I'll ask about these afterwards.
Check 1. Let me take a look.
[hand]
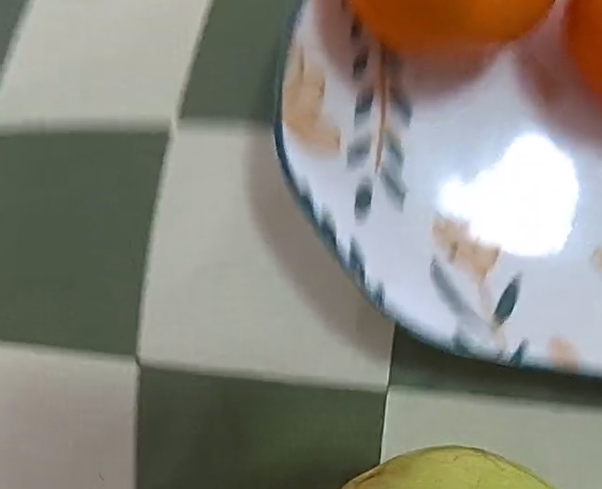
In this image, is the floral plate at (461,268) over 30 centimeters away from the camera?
no
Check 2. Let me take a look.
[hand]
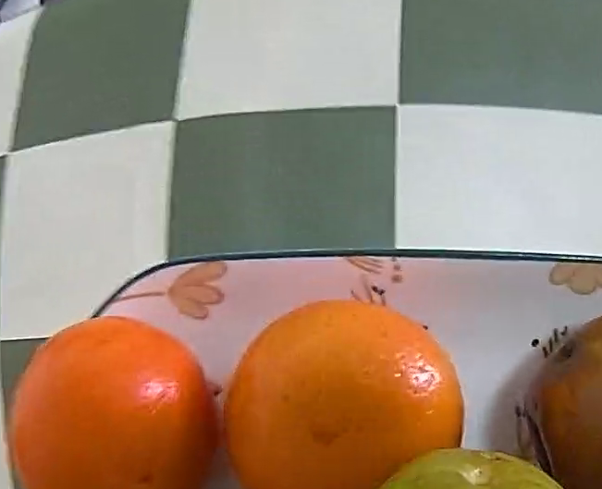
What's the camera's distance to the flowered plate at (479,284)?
16.0 centimeters
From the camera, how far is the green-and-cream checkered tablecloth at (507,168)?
18.6 centimeters
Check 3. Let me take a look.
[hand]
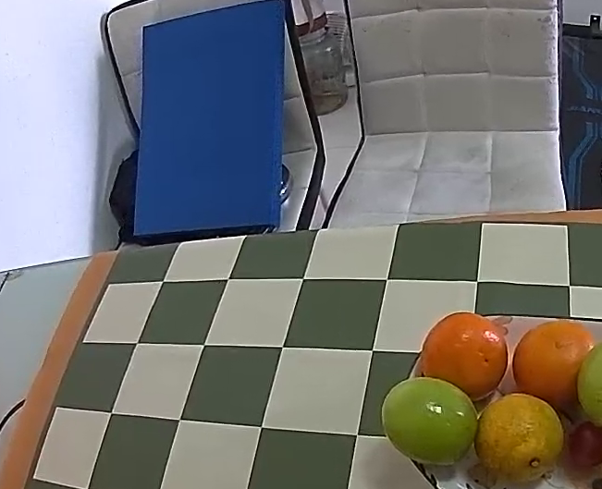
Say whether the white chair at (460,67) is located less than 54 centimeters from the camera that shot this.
no
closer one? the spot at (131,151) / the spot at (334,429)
the spot at (334,429)
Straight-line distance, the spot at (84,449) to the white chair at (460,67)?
94.1 centimeters
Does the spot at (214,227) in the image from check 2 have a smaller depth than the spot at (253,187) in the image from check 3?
yes
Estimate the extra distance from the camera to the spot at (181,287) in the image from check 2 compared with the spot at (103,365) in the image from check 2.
3.7 centimeters
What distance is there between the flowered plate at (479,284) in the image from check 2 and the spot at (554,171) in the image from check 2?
5.7 centimeters
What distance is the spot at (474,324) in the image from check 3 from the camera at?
38.0 centimeters
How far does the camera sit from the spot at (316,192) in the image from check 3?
117.9 centimeters
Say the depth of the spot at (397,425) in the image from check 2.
12.5 centimeters
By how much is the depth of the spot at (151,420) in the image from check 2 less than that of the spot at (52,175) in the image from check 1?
5.7 centimeters
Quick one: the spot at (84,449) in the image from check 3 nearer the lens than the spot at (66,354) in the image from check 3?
yes
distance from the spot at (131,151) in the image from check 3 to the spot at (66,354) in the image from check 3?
79.7 centimeters
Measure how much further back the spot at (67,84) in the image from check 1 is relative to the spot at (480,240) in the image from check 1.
3.0 centimeters
